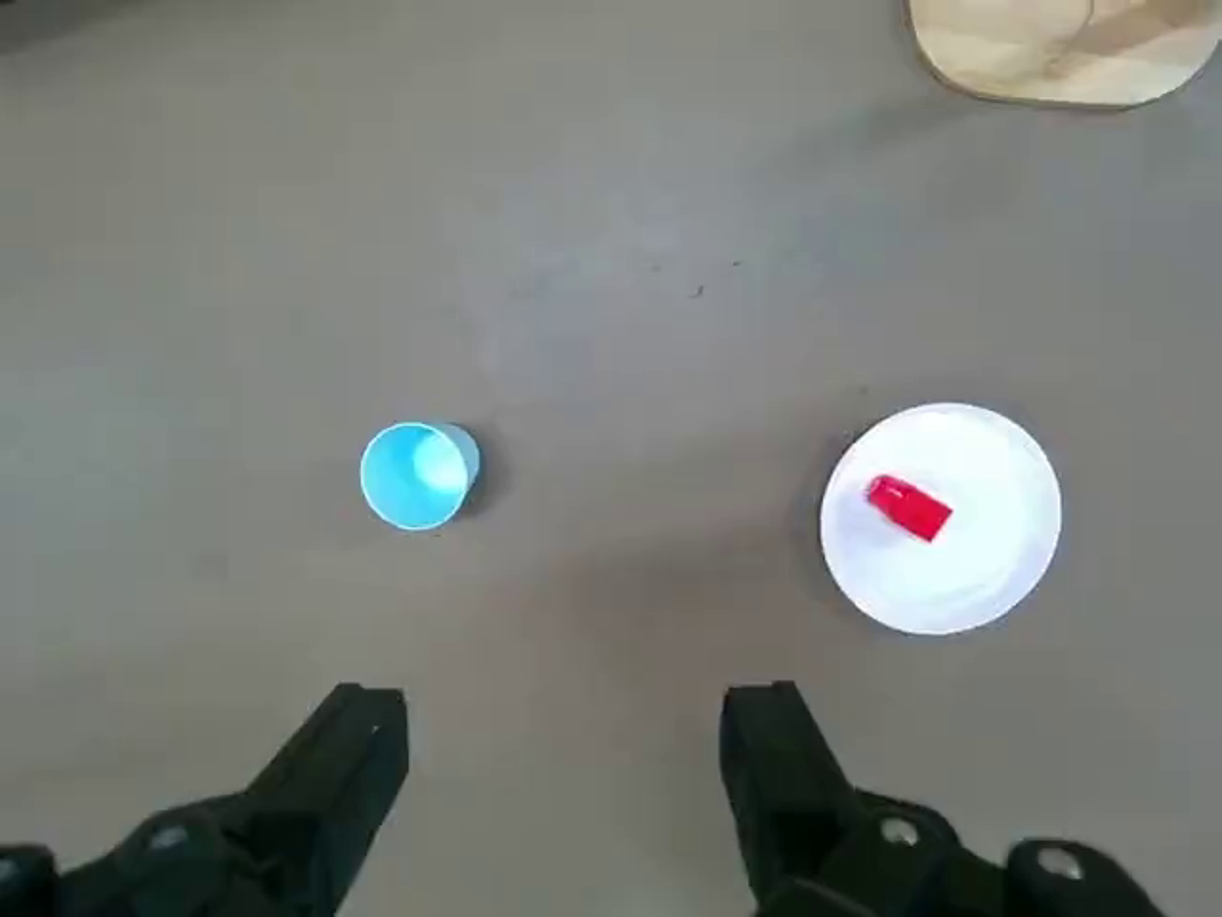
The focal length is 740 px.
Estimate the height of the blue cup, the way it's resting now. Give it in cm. approximately 5.3 centimeters
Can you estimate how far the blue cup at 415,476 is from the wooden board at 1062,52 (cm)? approximately 56.9 centimeters
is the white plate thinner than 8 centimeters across no
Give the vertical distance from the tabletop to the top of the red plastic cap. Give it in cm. approximately 2.8 centimeters
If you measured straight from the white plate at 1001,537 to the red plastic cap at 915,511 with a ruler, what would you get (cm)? approximately 7.9 centimeters
